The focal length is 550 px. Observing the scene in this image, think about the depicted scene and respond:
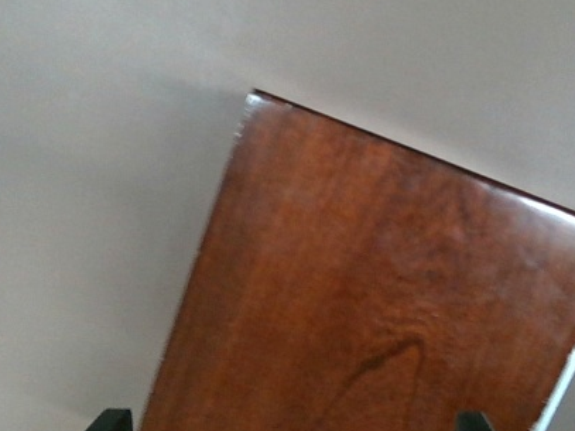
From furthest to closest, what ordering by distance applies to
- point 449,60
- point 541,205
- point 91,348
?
point 91,348, point 449,60, point 541,205

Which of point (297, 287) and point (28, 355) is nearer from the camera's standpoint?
point (297, 287)

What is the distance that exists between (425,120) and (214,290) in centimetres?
29.4

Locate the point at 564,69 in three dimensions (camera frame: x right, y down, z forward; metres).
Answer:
(0.272, -0.143, 0.520)

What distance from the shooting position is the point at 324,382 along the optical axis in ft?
1.21

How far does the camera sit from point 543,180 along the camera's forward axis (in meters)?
0.54

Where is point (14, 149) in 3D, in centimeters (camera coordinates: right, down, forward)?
(-28.7, -7.0, 60.1)

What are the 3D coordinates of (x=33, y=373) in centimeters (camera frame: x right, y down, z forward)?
(-28.8, 18.0, 63.6)

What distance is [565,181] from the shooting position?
53.4 cm

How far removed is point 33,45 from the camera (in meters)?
0.58

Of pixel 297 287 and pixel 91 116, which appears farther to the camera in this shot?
pixel 91 116

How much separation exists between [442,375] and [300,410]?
0.10 meters

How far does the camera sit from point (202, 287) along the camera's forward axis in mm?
371

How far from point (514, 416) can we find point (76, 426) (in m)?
0.50

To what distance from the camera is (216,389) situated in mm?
380

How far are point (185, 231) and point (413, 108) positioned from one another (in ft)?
0.88

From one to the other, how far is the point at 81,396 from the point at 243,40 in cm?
43.3

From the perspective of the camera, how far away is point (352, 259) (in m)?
0.36

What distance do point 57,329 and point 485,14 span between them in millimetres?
561

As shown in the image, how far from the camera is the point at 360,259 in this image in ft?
1.16

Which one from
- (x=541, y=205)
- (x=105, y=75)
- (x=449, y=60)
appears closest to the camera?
(x=541, y=205)

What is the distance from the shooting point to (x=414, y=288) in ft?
1.16

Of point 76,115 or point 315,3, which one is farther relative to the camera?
point 76,115
